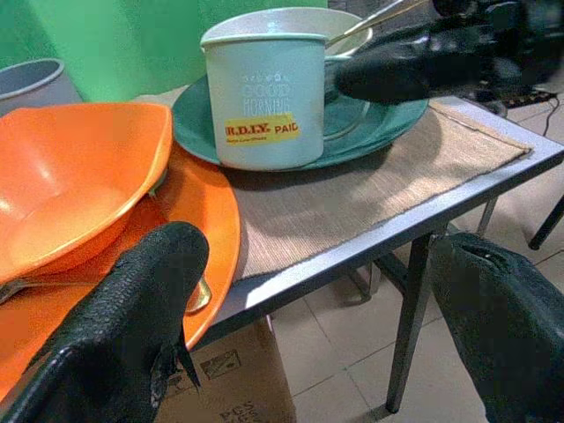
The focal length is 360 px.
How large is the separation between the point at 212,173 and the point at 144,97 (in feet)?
0.662

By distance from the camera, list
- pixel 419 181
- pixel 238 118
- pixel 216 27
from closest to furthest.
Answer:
pixel 238 118 < pixel 419 181 < pixel 216 27

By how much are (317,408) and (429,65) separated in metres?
0.788

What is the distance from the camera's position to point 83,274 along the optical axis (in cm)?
22.1

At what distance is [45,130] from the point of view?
27.9 cm

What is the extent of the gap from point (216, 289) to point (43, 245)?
0.446 ft

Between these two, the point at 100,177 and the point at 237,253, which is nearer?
the point at 237,253

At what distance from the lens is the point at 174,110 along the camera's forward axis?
0.313 m

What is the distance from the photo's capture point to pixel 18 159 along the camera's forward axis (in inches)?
10.64

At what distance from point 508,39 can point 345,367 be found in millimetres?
787

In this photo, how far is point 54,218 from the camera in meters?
0.262

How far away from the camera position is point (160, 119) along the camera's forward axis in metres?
0.251

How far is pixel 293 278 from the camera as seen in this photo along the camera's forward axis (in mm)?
213

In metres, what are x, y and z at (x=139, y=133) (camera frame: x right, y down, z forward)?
(-0.107, -0.058, 0.262)

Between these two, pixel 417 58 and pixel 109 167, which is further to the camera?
pixel 109 167

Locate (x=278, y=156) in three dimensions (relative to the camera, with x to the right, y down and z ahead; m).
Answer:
(-0.004, -0.035, 0.222)

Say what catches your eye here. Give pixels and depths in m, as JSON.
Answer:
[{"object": "teal plate", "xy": [379, 123], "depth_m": 0.282}]

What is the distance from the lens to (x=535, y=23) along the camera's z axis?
0.147m
